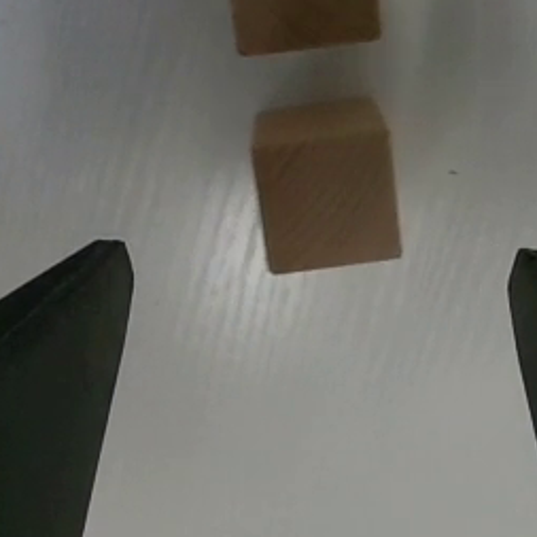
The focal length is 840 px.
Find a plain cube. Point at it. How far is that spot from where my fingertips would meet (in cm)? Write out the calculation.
Where the fingertips would meet: at (311, 276), depth: about 14.9 cm
Plain cube: at (327, 187), depth: about 17.2 cm
Forward = object depth - fingertip depth = 17.2 - 14.9 = 2.3 cm
Right of the fingertips: about 0.3 cm
Down from the fingertips: about -1.5 cm
Total distance = sqrt(forward^2 + right^2 + down^2) = sqrt(2.3^2 + 0.3^2 + (-1.5)^2) = 2.8 cm
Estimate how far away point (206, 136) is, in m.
0.20
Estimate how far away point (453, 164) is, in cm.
20.8
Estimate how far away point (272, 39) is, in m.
0.17
